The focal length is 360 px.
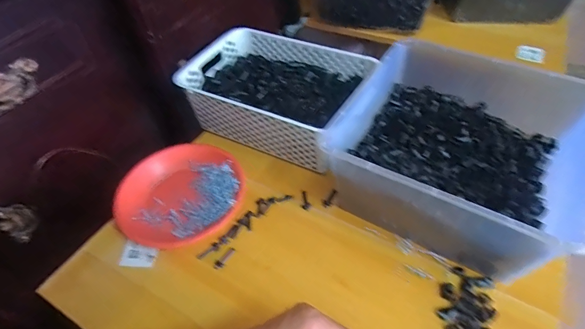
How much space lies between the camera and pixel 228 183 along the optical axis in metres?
0.558

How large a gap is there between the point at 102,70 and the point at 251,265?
1.265ft

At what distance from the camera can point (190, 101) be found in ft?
2.005

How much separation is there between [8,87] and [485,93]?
2.238ft

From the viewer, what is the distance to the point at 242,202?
53.4 cm

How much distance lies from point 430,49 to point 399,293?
0.386 metres

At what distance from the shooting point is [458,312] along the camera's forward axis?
43.3 centimetres

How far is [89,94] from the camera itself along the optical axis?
580 millimetres

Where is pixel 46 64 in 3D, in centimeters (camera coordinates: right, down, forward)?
(-32.5, -13.2, 47.3)

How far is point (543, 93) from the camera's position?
0.545m

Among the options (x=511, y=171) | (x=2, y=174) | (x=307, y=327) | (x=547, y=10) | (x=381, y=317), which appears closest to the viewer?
(x=307, y=327)

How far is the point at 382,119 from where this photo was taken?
0.593 meters

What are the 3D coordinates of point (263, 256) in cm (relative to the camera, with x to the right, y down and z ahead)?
(-4.0, 12.8, 49.9)

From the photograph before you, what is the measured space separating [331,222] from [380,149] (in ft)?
0.435

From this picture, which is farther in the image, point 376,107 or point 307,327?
point 376,107

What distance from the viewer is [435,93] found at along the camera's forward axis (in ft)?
2.028

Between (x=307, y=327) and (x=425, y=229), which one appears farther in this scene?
(x=425, y=229)

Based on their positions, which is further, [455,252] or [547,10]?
[547,10]

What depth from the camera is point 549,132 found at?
1.833 feet

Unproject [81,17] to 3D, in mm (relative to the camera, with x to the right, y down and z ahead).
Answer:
(-282, -197, 480)

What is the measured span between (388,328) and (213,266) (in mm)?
239

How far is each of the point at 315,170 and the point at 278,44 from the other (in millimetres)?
272

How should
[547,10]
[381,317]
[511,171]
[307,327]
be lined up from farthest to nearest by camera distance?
[547,10] → [511,171] → [381,317] → [307,327]
